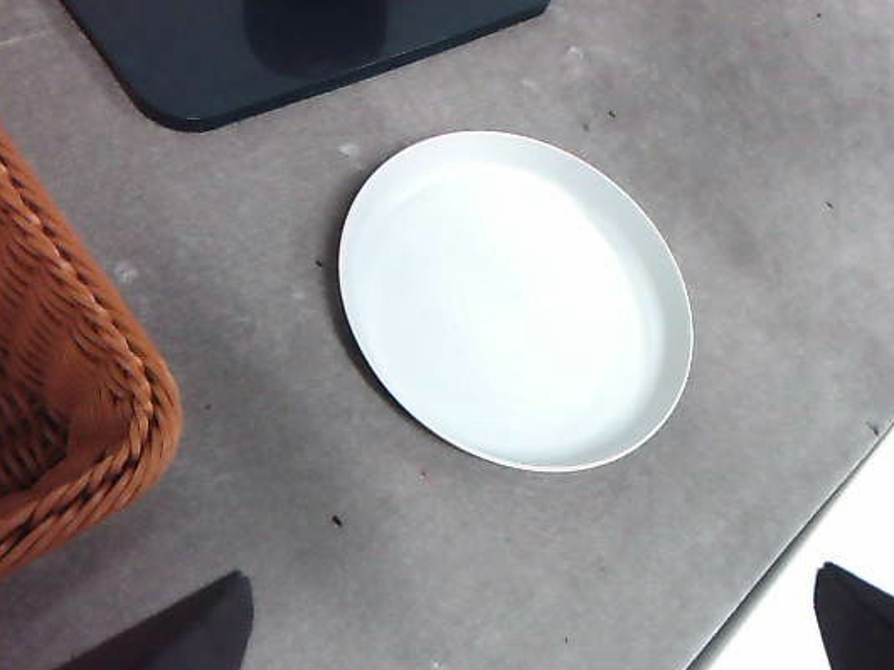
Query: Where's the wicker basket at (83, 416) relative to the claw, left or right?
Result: Left
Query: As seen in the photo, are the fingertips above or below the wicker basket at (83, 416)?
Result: Below
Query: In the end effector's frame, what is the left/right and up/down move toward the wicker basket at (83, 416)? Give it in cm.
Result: 15.8 cm to the left and 2.6 cm down
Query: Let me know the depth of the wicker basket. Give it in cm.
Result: 26.7 cm
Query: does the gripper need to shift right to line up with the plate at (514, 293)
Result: No
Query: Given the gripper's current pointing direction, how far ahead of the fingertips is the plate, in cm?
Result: 28.2 cm
